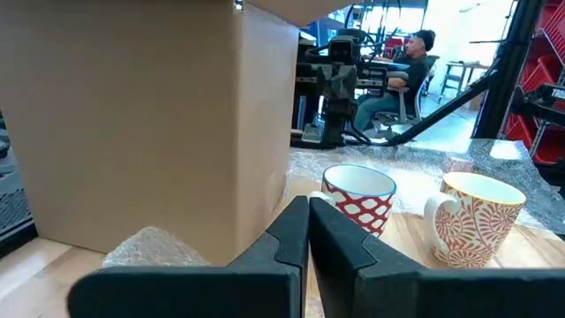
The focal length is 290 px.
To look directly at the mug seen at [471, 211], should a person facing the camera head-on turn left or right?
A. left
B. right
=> A.
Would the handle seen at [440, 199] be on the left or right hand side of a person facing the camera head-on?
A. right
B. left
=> B.
